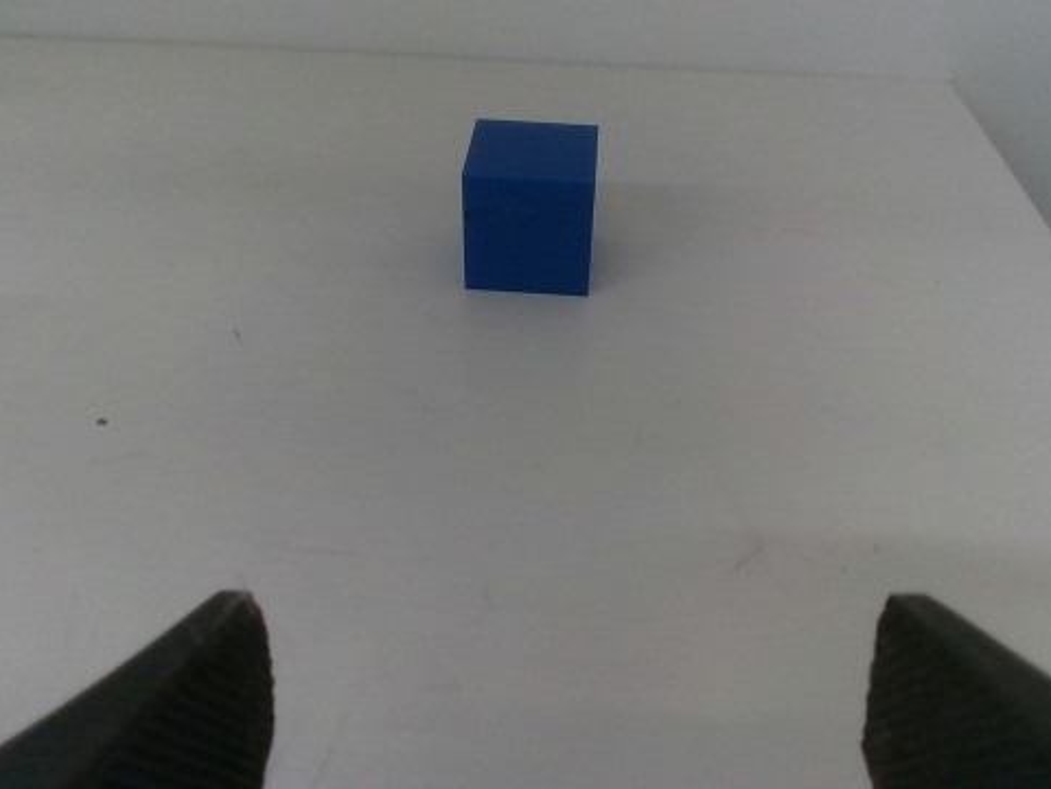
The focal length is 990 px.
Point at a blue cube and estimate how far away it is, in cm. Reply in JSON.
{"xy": [530, 163], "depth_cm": 39.0}
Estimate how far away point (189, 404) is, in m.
0.353
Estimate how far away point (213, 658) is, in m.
0.097
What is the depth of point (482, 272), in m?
0.407
